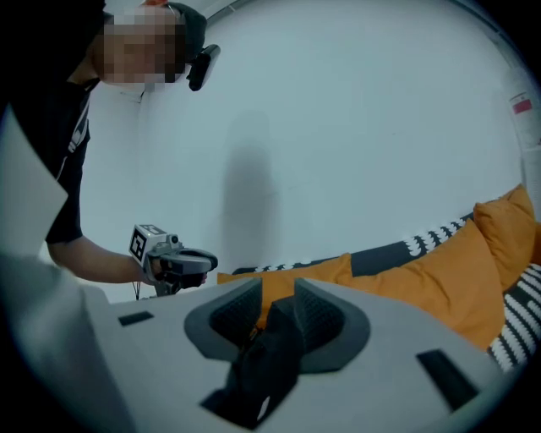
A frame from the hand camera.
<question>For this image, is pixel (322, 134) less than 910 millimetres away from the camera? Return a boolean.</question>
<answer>true</answer>
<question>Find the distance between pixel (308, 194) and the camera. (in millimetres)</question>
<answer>approx. 439 millimetres</answer>
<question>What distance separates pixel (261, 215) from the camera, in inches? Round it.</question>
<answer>approx. 20 inches</answer>
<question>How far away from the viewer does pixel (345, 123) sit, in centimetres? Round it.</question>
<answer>approx. 35 centimetres</answer>
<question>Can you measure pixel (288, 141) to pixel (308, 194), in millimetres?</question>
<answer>approx. 212 millimetres</answer>
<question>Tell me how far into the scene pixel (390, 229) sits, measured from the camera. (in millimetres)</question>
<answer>approx. 349 millimetres</answer>
